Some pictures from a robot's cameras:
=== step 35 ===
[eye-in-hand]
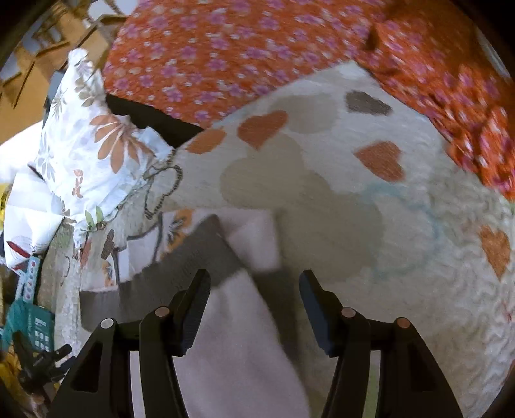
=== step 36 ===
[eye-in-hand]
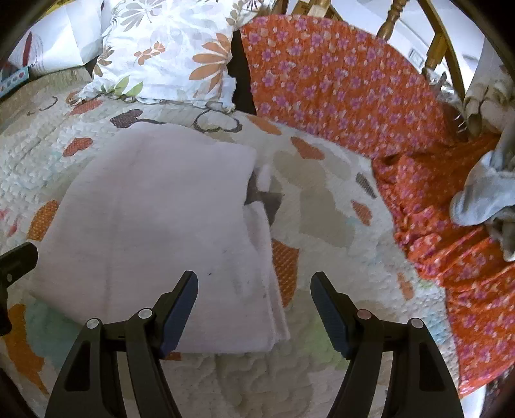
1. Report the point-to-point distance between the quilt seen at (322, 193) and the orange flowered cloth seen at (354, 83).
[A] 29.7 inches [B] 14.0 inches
B
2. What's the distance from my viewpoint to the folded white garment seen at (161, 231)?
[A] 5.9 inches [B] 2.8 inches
A
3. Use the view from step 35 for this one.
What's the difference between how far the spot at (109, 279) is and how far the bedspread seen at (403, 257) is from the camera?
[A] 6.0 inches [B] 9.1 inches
A
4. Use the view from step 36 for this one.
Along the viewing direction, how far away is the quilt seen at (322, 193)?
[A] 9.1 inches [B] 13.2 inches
B
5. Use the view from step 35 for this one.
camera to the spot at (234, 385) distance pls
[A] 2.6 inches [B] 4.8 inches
B
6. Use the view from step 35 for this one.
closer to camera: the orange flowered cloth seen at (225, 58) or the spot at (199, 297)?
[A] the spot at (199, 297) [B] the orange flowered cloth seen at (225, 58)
A
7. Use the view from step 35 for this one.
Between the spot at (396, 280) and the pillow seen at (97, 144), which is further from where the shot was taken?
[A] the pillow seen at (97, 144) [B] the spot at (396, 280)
A
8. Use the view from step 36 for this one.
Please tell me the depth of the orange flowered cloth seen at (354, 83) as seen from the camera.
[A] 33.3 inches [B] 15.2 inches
B
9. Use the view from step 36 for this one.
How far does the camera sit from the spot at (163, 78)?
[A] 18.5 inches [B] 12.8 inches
B
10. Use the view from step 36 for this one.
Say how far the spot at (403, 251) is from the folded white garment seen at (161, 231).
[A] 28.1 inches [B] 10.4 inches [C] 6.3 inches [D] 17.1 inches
D
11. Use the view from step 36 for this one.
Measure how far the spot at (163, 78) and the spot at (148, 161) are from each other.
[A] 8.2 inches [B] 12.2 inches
B
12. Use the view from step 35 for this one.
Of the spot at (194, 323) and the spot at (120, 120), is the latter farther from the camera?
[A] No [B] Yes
B
